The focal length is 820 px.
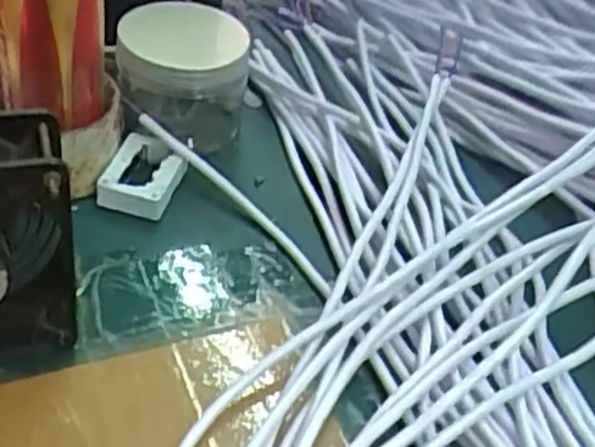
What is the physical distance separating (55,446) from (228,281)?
0.432ft

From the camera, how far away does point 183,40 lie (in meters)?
0.53

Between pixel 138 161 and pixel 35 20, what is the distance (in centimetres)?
12.2

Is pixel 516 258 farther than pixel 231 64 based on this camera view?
No

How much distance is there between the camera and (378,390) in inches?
16.26

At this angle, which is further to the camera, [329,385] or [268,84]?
[268,84]

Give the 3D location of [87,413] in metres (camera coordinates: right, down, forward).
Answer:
(-0.096, 0.087, 0.371)

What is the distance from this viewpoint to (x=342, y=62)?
2.026ft

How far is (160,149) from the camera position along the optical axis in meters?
0.50

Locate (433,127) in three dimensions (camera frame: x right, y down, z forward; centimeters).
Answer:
(9.1, -6.4, 54.9)

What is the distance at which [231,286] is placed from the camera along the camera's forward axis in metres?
0.45

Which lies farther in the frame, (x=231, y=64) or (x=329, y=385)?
(x=231, y=64)

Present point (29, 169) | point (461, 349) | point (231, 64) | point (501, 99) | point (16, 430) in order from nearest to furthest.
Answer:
point (29, 169) < point (16, 430) < point (461, 349) < point (231, 64) < point (501, 99)

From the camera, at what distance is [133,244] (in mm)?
462

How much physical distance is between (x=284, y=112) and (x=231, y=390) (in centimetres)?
23.8

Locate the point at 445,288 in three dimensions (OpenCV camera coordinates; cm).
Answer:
(7.7, 3.4, 42.9)

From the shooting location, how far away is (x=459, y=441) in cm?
37.6

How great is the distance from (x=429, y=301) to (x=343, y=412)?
7.6cm

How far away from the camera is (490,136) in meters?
0.56

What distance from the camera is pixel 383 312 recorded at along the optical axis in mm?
419

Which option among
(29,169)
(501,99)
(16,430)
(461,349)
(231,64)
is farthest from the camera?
(501,99)

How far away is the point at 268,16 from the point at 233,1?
3.2 centimetres

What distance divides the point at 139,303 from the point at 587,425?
0.23 metres
